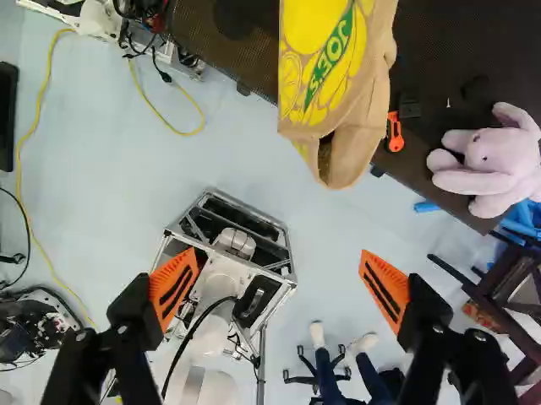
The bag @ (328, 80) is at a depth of 30.0cm.
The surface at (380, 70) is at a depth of 24.1cm.
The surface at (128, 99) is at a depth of 101.7cm.
